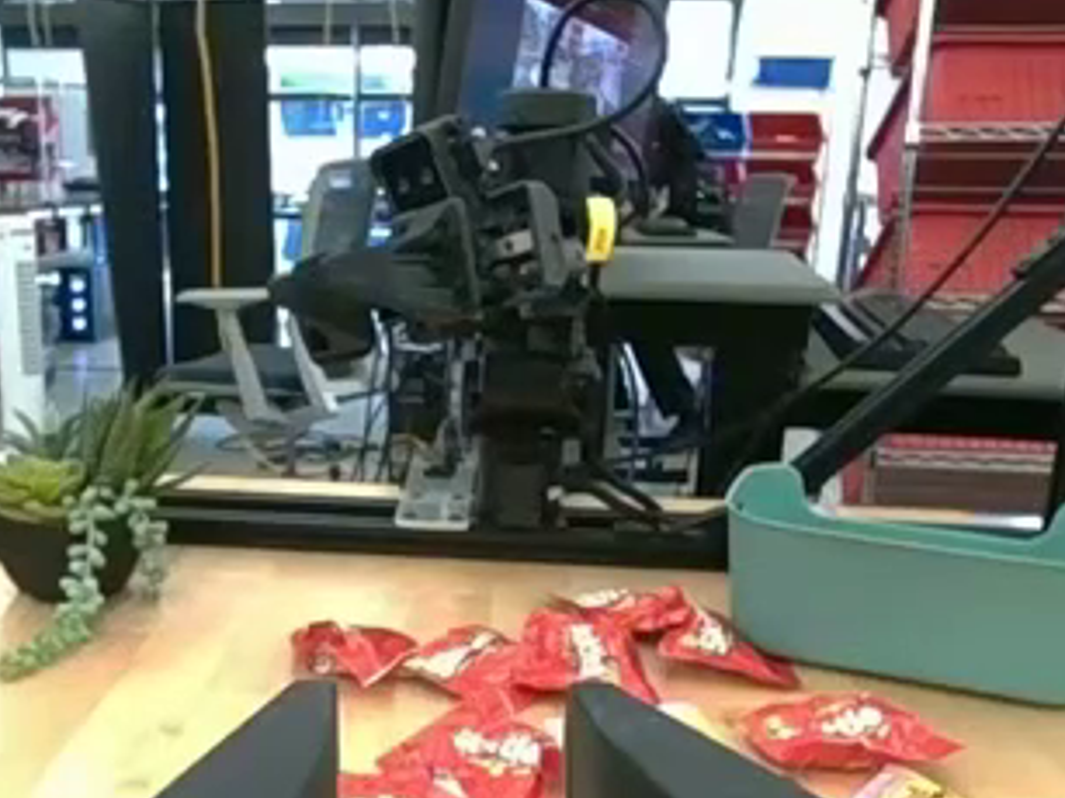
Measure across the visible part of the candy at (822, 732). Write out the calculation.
Physical size ≈ 8.5 cm
Edge pixels: (744, 732), (938, 732)
Apparent size = 938 - 744 = 194 px
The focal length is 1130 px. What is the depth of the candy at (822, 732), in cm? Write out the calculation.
Depth = focal length · physical size / apparent size = 1130 · 8.5 / 194 = 49.5 cm
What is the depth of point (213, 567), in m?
0.735
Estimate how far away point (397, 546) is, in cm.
76.8
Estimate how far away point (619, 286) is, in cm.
121.8
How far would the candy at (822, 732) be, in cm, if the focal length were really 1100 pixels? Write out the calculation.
Depth = focal length · physical size / apparent size = 1100 · 8.5 / 194 = 48.2 cm
